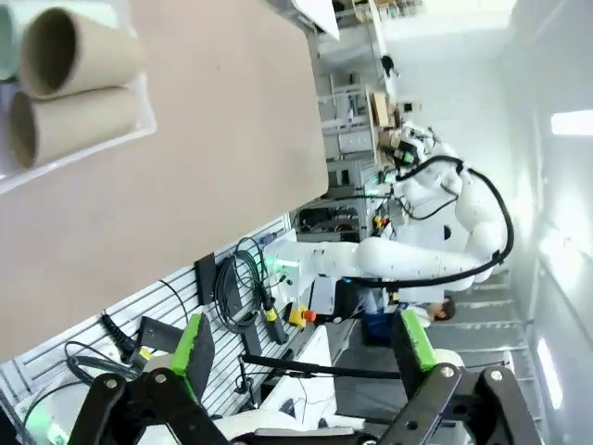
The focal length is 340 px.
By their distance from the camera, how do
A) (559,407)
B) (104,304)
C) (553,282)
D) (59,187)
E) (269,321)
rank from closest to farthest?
(59,187) < (104,304) < (269,321) < (559,407) < (553,282)

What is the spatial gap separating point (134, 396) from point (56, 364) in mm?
475

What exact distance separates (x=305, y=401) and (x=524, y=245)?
14.067 feet

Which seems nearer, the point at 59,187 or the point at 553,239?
the point at 59,187

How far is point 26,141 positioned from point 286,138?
708mm

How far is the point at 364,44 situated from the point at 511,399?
164.16 inches

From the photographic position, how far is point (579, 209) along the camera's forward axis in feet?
7.824

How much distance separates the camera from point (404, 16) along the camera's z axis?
362.1cm

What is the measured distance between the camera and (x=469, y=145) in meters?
4.354

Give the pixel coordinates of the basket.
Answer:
[145, 103]

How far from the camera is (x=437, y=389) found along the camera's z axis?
0.091m

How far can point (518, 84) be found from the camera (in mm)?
3482

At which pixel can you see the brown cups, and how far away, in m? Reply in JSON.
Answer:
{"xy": [79, 51], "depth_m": 0.209}

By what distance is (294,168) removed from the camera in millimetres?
934

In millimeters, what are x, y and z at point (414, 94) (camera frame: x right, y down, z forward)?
(1667, -1872, 4283)

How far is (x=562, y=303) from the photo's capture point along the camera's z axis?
2.702m

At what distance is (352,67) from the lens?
4.029 meters

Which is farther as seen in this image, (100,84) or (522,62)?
(522,62)

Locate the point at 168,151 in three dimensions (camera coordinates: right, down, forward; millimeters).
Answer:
(-208, -123, 510)
